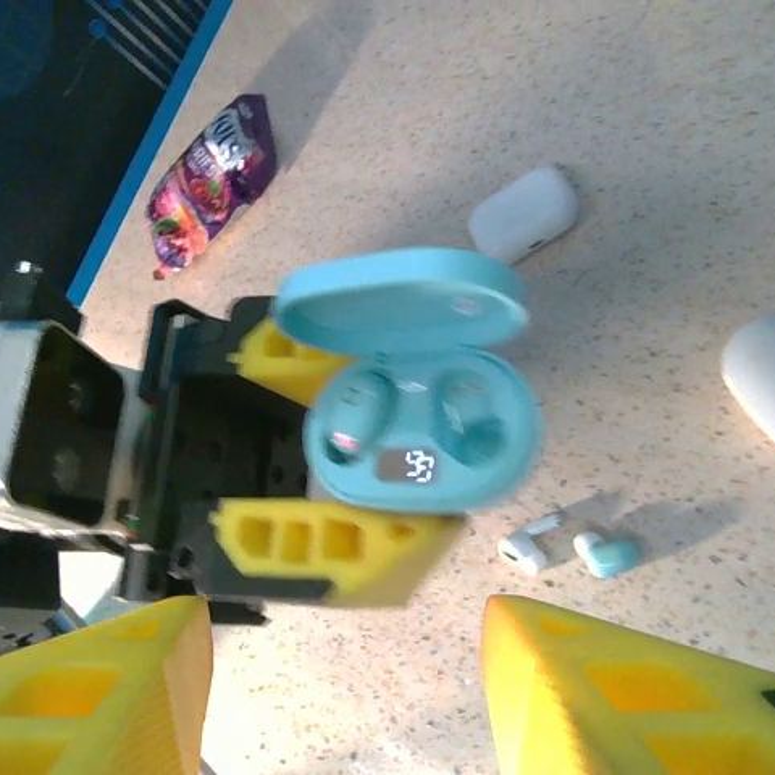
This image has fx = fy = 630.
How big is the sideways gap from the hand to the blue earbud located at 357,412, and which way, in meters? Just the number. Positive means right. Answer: +0.004
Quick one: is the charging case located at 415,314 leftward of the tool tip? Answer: no
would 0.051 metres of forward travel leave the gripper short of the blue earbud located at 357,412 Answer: yes
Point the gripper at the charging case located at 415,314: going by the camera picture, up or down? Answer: up
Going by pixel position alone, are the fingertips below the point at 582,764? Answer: no
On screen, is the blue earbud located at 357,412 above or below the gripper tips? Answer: above
